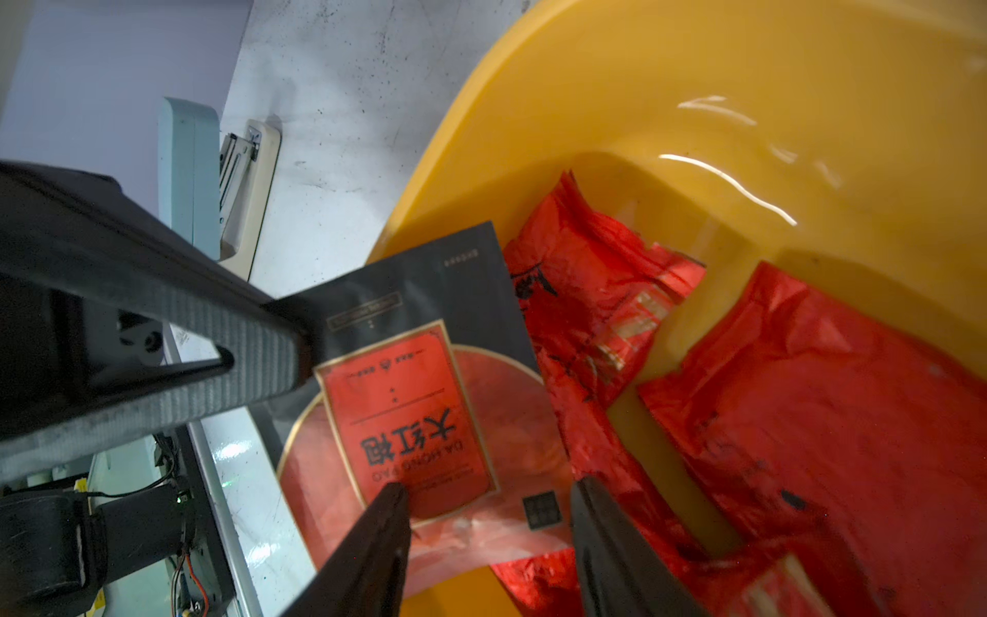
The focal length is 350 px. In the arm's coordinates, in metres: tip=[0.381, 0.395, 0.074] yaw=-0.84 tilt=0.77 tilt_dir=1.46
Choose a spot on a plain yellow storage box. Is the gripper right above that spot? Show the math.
Plain yellow storage box: pixel (766, 129)
Going straight down, the gripper lands at: (489, 499)
Offset right in the image ≈ 0.066 m
Offset up in the image ≈ 0.092 m
Image right, in the arm's axes = (cos(yaw), sin(yaw)) = (cos(-0.84), sin(-0.84)) = (0.667, -0.745)
Image up, in the arm's axes = (-sin(yaw), cos(yaw)) = (0.745, 0.667)
Move = offset right × image right + offset up × image up = 0.066 × (0.667, -0.745) + 0.092 × (0.745, 0.667) = (0.113, 0.012) m
Target = tip + move = (0.381, 0.395) + (0.113, 0.012) = (0.494, 0.407) m
Length of the move = √(0.113² + 0.012²) = 0.114 m
Lined up (within 0.02 m)? 0.114 ≥ 0.02, so no
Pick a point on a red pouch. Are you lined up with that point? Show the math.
Red pouch: pixel (824, 420)
Going straight down, the gripper lands at: (489, 499)
Offset right in the image ≈ 0.074 m
Offset up in the image ≈ 0.024 m
Image right, in the arm's axes = (cos(yaw), sin(yaw)) = (cos(-0.84), sin(-0.84)) = (0.667, -0.745)
Image up, in the arm's axes = (-sin(yaw), cos(yaw)) = (0.745, 0.667)
Move = offset right × image right + offset up × image up = 0.074 × (0.667, -0.745) + 0.024 × (0.745, 0.667) = (0.067, -0.039) m
Target = tip + move = (0.381, 0.395) + (0.067, -0.039) = (0.448, 0.356) m
Length of the move = √(0.067² + (-0.039)²) = 0.078 m
Lined up (within 0.02 m)? 0.078 ≥ 0.02, so no
